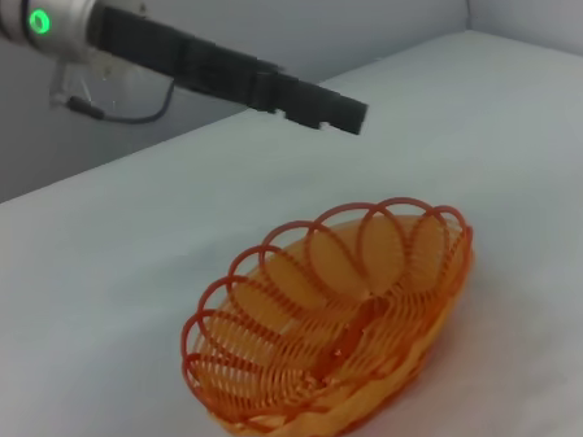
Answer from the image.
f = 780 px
> Depth to the spot at pixel column 138, row 173, please. Reply in plain English.
From the lens, the spot at pixel column 138, row 173 is about 79.1 cm away.
> Going by depth from the camera, is the spot at pixel column 27, row 436 the nearer one relative to the spot at pixel column 523, row 31?
Yes
> I'm checking: the spot at pixel column 148, row 295 further than 90 cm from the camera?
No
